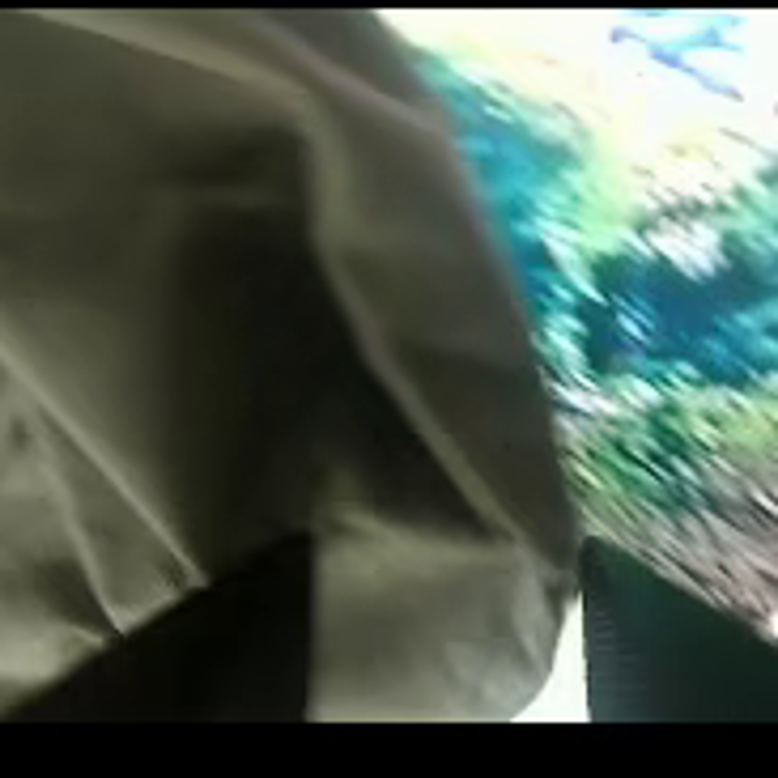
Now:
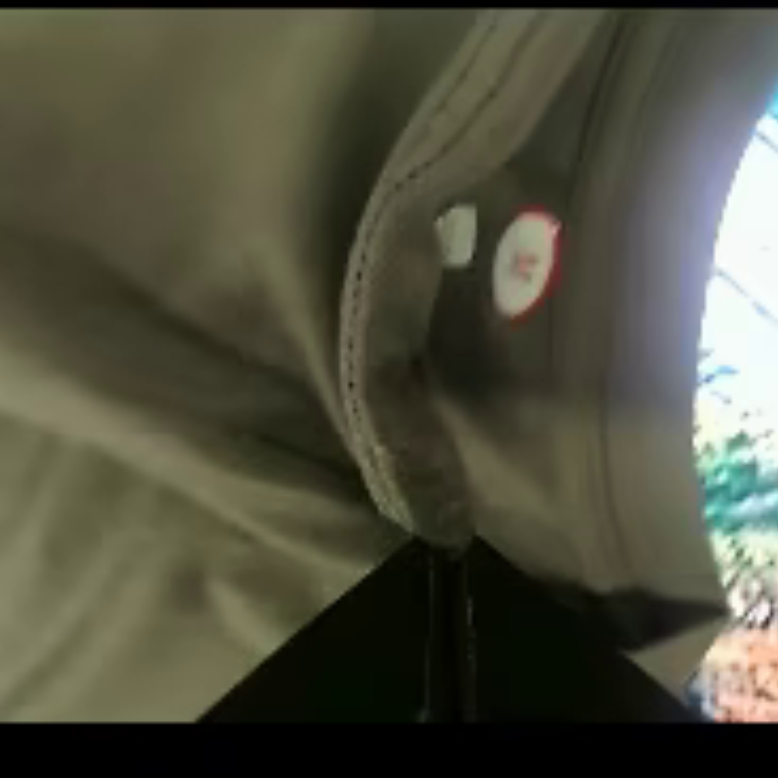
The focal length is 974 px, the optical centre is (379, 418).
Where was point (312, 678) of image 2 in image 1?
on the gripper
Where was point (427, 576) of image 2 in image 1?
on the gripper
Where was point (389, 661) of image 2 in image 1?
on the gripper
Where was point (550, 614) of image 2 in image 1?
on the gripper
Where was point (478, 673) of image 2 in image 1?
on the gripper
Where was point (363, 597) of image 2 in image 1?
on the gripper
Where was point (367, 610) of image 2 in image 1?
on the gripper
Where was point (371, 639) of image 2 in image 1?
on the gripper
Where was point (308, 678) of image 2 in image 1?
on the gripper
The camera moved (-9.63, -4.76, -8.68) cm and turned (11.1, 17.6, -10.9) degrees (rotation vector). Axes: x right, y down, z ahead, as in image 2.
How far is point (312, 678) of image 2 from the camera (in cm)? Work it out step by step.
Same point in image 1: it moves with the camera, so can't triangulate
Depth by eye ≈ 10.7 cm
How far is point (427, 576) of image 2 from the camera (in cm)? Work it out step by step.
Same point in image 1: it moves with the camera, so can't triangulate
Depth by eye ≈ 14.4 cm
